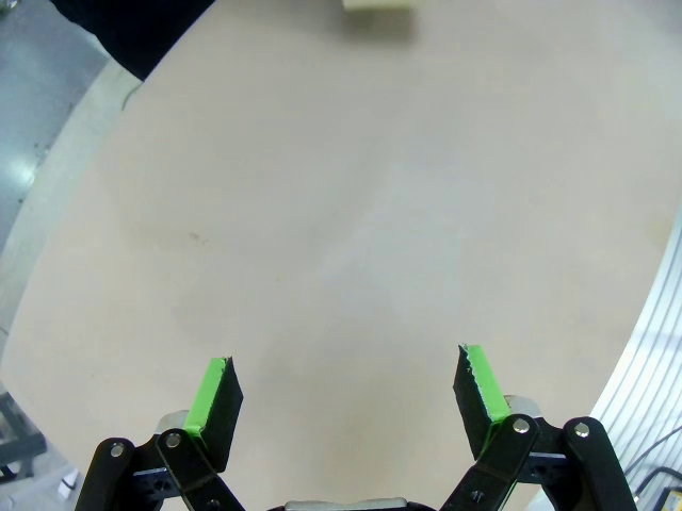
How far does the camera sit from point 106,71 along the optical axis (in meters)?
1.323

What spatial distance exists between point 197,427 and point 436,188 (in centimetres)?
30.7

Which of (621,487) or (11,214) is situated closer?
(621,487)

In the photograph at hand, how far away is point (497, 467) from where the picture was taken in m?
0.077

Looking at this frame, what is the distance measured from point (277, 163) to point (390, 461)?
0.987 feet

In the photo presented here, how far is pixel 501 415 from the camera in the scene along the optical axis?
0.096 meters

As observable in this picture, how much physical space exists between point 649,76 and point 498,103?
26.5cm

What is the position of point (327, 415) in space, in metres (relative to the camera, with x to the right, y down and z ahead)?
(-0.012, 0.140, 0.332)

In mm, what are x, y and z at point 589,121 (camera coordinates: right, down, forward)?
(278, -156, 349)

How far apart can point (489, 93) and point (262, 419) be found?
0.395m

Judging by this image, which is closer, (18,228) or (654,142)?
(654,142)

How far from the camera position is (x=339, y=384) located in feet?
1.097

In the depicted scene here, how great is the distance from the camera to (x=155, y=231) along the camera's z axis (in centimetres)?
35.6

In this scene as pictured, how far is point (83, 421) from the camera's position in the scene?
339 mm

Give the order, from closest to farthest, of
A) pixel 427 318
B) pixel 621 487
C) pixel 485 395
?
pixel 621 487 < pixel 485 395 < pixel 427 318

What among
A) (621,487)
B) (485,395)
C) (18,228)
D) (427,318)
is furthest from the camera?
(18,228)

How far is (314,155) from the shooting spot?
0.356 metres

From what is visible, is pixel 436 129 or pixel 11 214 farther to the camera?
pixel 11 214

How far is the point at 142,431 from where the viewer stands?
1.103ft

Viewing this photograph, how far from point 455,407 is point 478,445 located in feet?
0.810

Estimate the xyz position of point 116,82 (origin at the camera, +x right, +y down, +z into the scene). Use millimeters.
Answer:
(-941, -752, 1312)

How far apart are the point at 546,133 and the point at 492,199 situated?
103 millimetres

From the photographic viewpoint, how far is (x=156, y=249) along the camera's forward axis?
1.162ft
